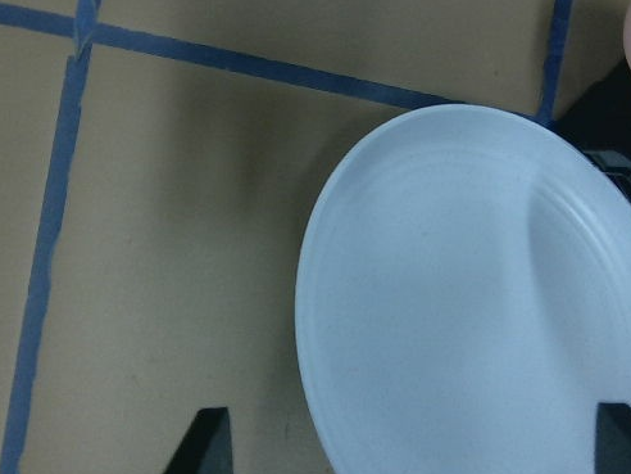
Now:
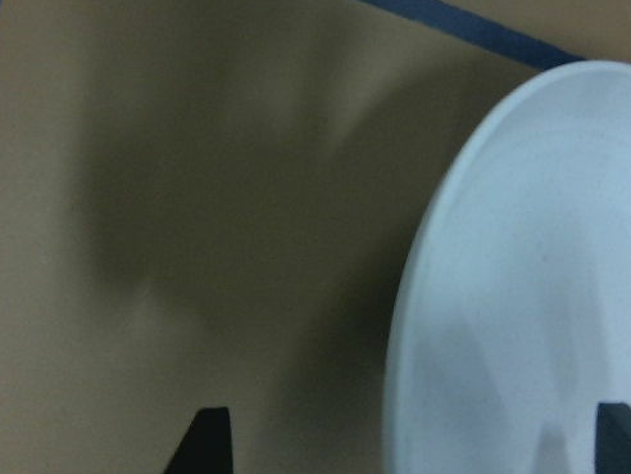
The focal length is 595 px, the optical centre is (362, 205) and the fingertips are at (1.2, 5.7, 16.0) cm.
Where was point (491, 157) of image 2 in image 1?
[373, 168]
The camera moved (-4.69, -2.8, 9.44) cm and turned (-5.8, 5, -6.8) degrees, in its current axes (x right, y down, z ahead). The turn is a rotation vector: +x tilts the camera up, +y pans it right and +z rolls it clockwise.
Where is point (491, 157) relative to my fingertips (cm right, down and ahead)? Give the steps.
Match in image 1: (373, 168)
Lens distortion: small
Corrected for the turn = (373, 168) rotated by (5.8, -5, 6.8) degrees = (329, 105)
Parallax in x = 329 - 491 = -162 px
Pixels from centre = 329 - 362 = -33 px
Depth = (focal length × move right - pixels from centre × move ahead) / parallax = (595 × (-4.69) - (-33) × 9.44) / (-162) = (-2790.55 - (-311.52)) / (-162) = -2479.03 / (-162) = 15.3 cm
Right of the camera = (x - centre x) × depth / focal length = (491 - 362) × 15.3 / 595 = 3.3 cm
Down from the camera = (y - centre y) × depth / focal length = (157 - 205) × 15.3 / 595 = -1.2 cm
From the fingertips = (right, down, depth) - fingertips = (3.3, -1.2, 15.3) - (1.2, 5.7, 16.0) = (2.1, -6.9, -0.7) cm
Between the fingers? no
